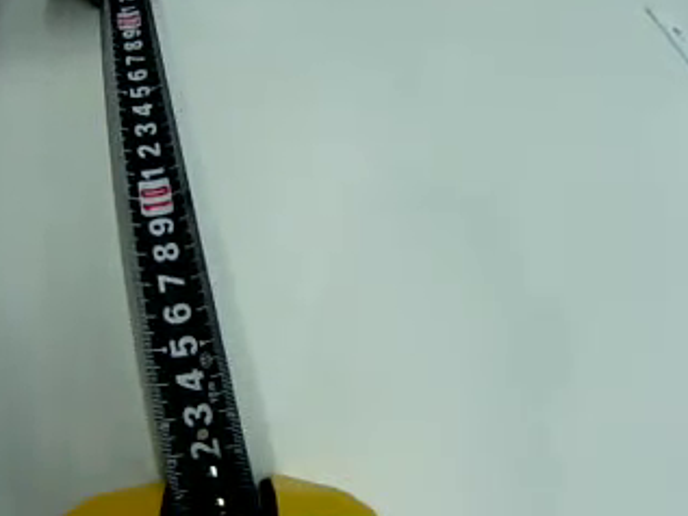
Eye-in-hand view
### Work out how far the blade at (166, 252) is from the camera's viewpoint. Tell me briefly.
Roughly 128mm from the viewpoint.

### Between pixel (220, 465) and pixel (498, 202), which is at greater depth? Tell me briefly.
Pixel (498, 202), it's more distant.

### Find the depth of pixel (92, 436). Tell me briefly.
About 117mm.

### Guess how far pixel (539, 506) is from the lens. Tell me briefly.
Somewhere near 134mm.

